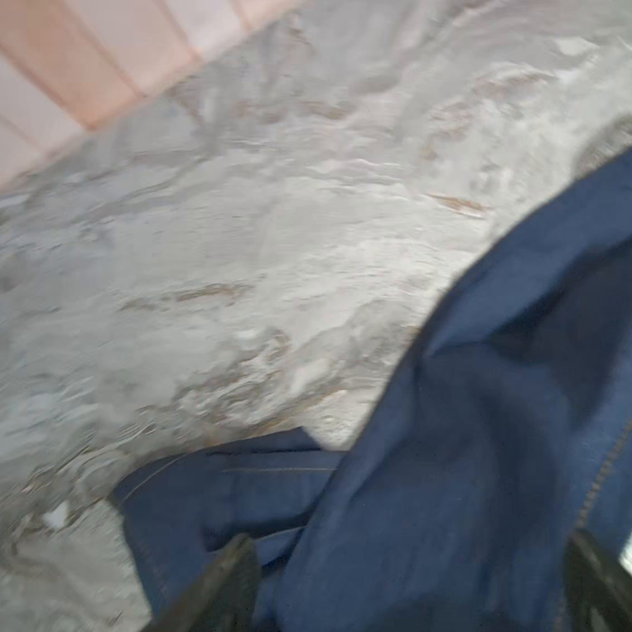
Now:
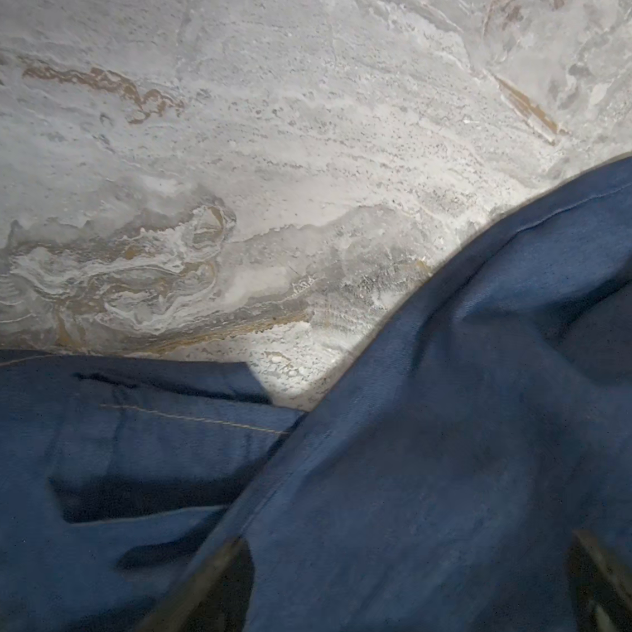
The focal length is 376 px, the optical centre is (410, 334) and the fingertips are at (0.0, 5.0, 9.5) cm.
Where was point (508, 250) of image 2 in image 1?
[457, 302]
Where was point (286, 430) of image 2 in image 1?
[336, 467]
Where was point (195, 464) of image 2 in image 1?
[283, 503]
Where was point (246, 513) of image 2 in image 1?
[315, 529]
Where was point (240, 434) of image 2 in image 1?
[306, 475]
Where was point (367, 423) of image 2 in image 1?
[387, 450]
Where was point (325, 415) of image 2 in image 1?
[359, 451]
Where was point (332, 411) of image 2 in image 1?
[363, 447]
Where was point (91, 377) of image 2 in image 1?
[214, 453]
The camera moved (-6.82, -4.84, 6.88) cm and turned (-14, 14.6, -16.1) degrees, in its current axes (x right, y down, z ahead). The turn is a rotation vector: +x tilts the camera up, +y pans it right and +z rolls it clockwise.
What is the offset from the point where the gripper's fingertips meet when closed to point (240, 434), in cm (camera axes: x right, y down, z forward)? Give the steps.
Match in image 1: (306, 475)
Lens distortion: small
With the camera's turn undone = (306, 475) rotated by (14, -14.6, 16.1) degrees = (176, 339)
Shift in y = 339 − 434 = -95 px
Pixels from centre = 339 − 334 = 5 px
Depth = (focal length × move down − pixels from centre × move ahead) ÷ shift = (376 × (-4.84) − 5 × 6.88) ÷ (-95) = (-1819.84 − 34.4) ÷ (-95) = -1854.24 ÷ (-95) = 19.5 cm
Right of the camera ≈ -8.8 cm
Down from the camera ≈ 4.8 cm
From the fingertips = (right, down, depth) − fingertips = (-8.8, 4.8, 19.5) − (0.0, 5.0, 9.5) = (-8.8, -0.2, 10.0) cm
Between the fingers? no
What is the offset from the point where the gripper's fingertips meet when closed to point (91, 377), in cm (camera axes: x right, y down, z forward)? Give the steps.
Match in image 1: (214, 453)
Lens distortion: small, but non-square pixels can throw off triangulation
Depth ≈ 18.1 cm
Right of the camera ≈ -15.4 cm
Down from the camera ≈ 1.9 cm
From the fingertips = (right, down, depth) − fingertips = (-15.4, 1.9, 18.1) − (0.0, 5.0, 9.5) = (-15.4, -3.1, 8.6) cm
Between the fingers? no
